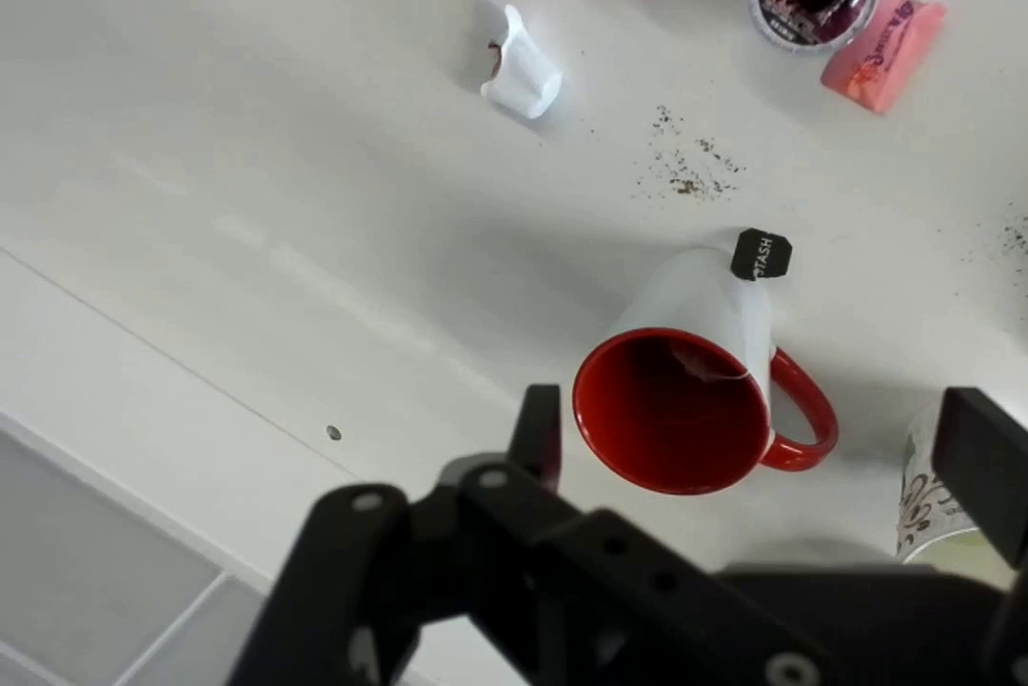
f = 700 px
Operator: Which side edge of the frame is the dark STASH tag at (761,253) farthest from: left or right?
Robot: Left.
Operator: Cropping in from just one edge, from which edge, bottom or top, would the dark STASH tag at (761,253) survive longer than the mug?
Robot: Bottom.
Operator: If the robot shifts sideways to the camera's left, does it go toward or away from the dark STASH tag at (761,253)?
Robot: Away from.
